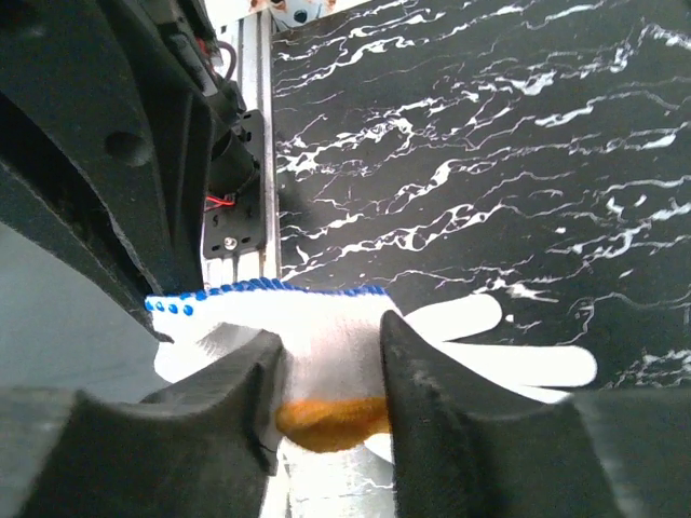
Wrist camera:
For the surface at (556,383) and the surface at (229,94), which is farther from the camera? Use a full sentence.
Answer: Of the surface at (556,383) and the surface at (229,94), the one with the larger depth is the surface at (229,94).
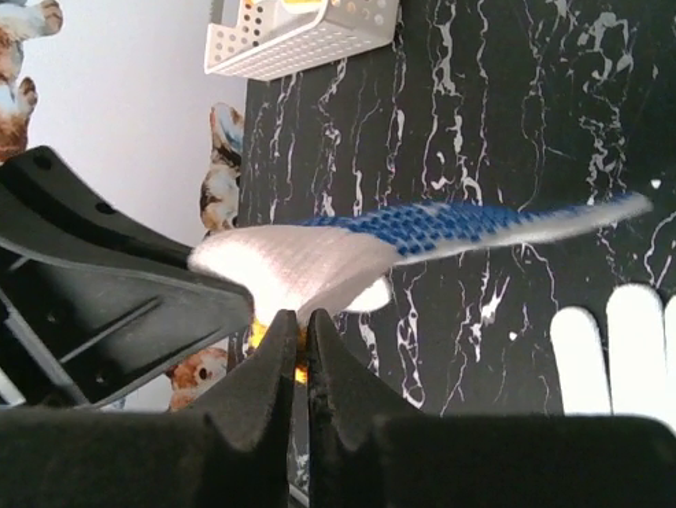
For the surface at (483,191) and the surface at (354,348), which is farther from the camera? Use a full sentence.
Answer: Of the surface at (483,191) and the surface at (354,348), the one with the larger depth is the surface at (354,348).
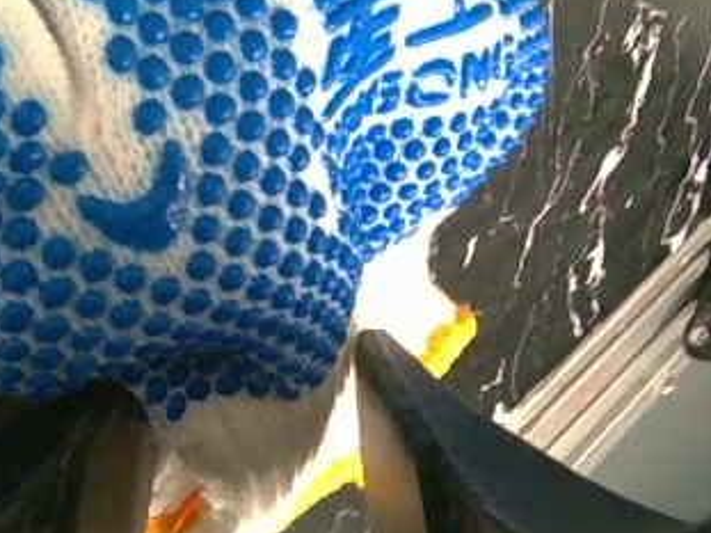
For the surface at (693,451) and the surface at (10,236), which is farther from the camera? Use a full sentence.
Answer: Of the surface at (693,451) and the surface at (10,236), the one with the larger depth is the surface at (693,451).
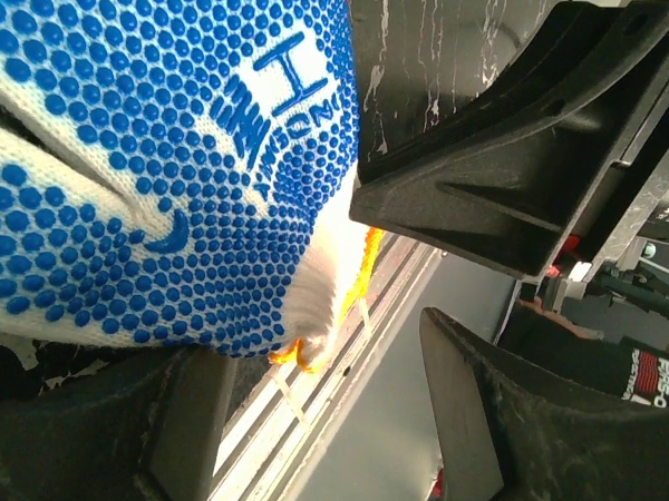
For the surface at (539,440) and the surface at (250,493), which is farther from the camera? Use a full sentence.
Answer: Of the surface at (539,440) and the surface at (250,493), the one with the larger depth is the surface at (250,493).
